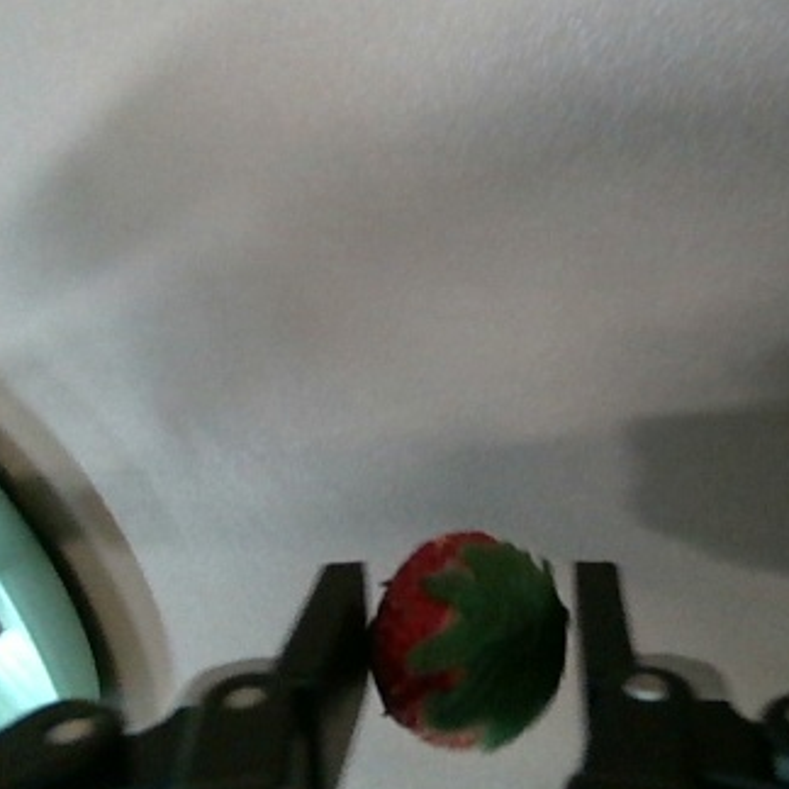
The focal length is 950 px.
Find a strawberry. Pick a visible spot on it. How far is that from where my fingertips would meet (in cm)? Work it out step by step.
Where the fingertips would meet: pixel (467, 617), depth ~ 16.4 cm
Strawberry: pixel (463, 644), depth ~ 13.6 cm
Forward = object depth - fingertip depth = 13.6 - 16.4 = -2.8 cm
Right of the fingertips ~ 0.1 cm
Down from the fingertips ~ -0.6 cm
Straight-line distance = sqrt(forward**2 + right**2 + down**2) = sqrt((-2.8)**2 + 0.1**2 + (-0.6)**2) = 2.9 cm
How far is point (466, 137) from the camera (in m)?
0.176
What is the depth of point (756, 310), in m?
0.152
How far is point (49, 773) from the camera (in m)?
0.101
